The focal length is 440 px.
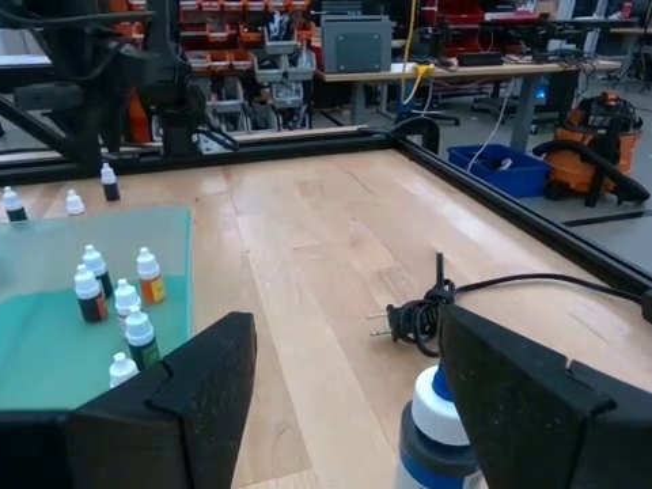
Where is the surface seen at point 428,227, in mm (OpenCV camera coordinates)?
(114, -19, 496)

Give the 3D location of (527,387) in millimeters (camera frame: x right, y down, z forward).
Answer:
(32, 23, 71)

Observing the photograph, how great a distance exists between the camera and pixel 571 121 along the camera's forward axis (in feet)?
8.067

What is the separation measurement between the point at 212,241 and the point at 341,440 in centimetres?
28.2

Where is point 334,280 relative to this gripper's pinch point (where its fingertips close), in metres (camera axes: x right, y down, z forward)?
(0.002, 0.013, 0.286)

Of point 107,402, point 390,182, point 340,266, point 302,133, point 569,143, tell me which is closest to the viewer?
point 107,402

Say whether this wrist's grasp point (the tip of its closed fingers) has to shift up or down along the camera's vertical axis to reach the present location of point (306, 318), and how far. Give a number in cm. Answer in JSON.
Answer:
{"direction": "down", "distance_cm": 4.0}

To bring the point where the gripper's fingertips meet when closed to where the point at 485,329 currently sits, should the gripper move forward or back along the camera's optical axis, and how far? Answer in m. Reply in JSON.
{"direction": "back", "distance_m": 0.020}

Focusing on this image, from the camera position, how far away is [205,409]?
0.217ft

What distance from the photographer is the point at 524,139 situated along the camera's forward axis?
289.2cm

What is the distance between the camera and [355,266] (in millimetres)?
415

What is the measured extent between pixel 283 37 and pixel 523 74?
130.5 cm

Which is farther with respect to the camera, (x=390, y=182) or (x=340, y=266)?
(x=390, y=182)

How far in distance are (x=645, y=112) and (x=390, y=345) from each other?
504.6cm

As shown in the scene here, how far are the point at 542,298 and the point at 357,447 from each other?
0.220 m

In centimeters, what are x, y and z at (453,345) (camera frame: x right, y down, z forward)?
(2.8, 2.2, 9.7)

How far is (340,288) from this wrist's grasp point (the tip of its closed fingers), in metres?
0.274

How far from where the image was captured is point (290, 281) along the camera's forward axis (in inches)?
15.66

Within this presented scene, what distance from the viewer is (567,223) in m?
2.230

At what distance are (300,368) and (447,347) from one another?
0.213 meters

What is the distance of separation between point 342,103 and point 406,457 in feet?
8.665

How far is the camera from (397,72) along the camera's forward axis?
2.244 meters

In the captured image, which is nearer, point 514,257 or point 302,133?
point 514,257

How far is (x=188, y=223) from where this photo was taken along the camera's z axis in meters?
0.403

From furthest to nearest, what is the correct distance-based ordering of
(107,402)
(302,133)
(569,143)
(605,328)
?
(569,143), (302,133), (605,328), (107,402)

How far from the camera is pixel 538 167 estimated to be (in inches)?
98.51

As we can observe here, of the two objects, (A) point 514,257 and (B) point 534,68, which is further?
(B) point 534,68
